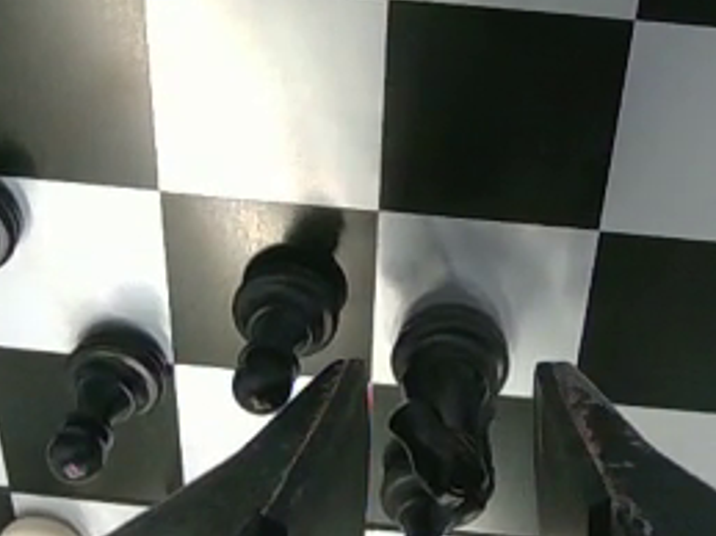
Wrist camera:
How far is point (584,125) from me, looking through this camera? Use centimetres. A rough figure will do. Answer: 14 centimetres
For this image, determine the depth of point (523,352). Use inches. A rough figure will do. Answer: 7 inches
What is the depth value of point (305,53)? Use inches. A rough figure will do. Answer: 6 inches
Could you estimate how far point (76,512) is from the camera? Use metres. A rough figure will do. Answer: 0.20 metres
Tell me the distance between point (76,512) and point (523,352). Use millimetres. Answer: 87 millimetres
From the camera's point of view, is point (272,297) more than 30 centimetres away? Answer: no
